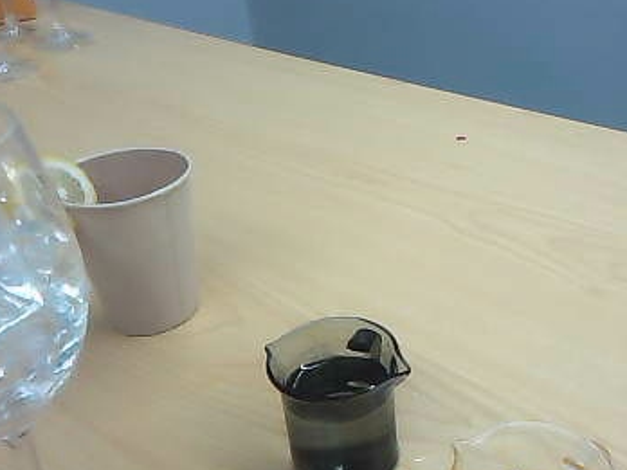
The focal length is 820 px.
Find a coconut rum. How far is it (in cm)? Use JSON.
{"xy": [343, 382], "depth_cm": 36.9}
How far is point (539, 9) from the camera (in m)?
1.898
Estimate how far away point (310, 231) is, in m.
0.583
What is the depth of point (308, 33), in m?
2.485
